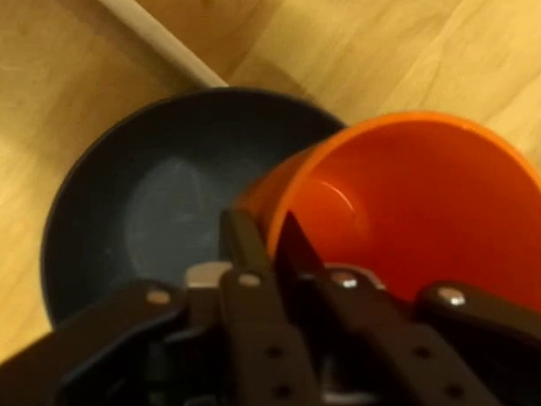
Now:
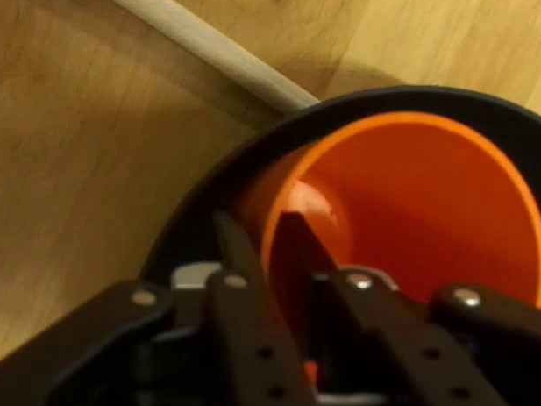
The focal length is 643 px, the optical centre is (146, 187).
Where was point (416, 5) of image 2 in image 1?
[309, 22]
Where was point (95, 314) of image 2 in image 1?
on the gripper
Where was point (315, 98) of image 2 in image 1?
[222, 81]
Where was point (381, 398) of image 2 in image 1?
on the gripper
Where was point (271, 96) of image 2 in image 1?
[188, 73]
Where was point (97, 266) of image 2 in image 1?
[49, 171]
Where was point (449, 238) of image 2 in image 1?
moved
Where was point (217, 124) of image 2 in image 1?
[149, 85]
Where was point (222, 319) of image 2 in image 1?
on the gripper
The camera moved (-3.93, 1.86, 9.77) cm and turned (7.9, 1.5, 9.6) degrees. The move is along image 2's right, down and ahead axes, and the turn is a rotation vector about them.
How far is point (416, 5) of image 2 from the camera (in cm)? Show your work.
Same point in image 1: (309, 22)
Lens distortion: small
Corrected for the turn = (309, 22) rotated by (-7.9, -1.5, -9.6) degrees = (266, 92)
Disparity in x = 266 - 416 = -150 px
Pixels from centre = 266 - 146 = 120 px
Depth = (focal length * move right - pixels from centre * move ahead) / disparity = (643 * (-3.93) - 120 * 9.77) / (-150) = (-2526.99 - 1172.4) / (-150) = -3699.39 / (-150) = 24.7 cm
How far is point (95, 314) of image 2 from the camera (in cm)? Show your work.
Same point in image 1: it moves with the camera, so can't triangulate
Depth ≈ 11.5 cm
